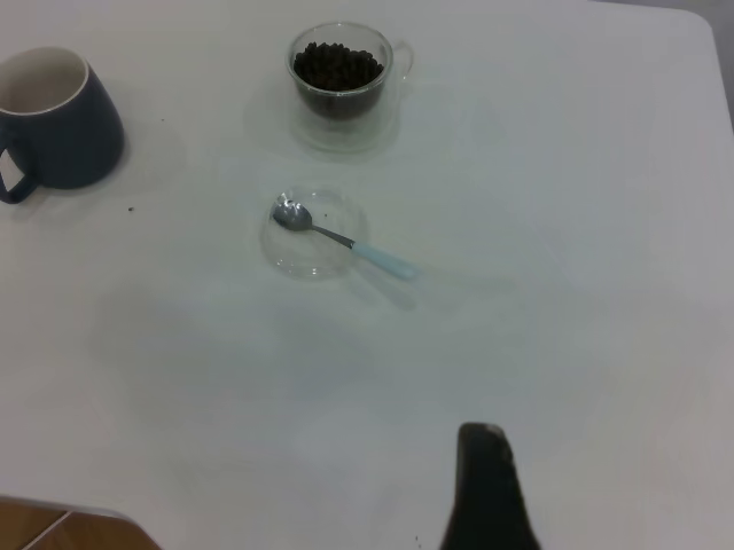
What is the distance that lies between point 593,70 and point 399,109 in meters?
0.19

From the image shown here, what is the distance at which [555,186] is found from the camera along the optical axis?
0.59m

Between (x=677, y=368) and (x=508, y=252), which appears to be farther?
(x=508, y=252)

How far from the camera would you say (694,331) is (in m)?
0.52

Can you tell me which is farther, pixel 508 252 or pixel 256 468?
pixel 508 252

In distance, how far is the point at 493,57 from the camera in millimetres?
676

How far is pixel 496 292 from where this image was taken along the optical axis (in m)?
0.54

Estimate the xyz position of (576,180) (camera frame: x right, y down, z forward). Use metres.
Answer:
(0.183, -0.086, 0.597)

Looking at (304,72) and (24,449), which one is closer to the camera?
(24,449)

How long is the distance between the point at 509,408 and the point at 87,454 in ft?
0.95

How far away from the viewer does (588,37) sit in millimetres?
691

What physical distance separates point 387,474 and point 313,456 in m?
0.05

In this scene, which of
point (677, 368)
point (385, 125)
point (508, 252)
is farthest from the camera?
point (385, 125)

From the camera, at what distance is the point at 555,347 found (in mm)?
513

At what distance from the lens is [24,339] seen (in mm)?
515

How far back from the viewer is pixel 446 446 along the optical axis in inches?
18.66

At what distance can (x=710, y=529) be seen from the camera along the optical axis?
0.45 meters

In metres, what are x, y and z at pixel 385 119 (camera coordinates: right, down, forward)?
(0.023, -0.147, 0.635)

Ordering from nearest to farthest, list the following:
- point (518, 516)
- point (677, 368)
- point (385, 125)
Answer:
point (518, 516) < point (677, 368) < point (385, 125)

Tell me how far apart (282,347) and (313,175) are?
166mm

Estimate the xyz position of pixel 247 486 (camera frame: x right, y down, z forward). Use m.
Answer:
(-0.075, 0.135, 0.460)

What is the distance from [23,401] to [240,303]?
16.3 centimetres

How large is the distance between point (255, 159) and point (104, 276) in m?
0.16
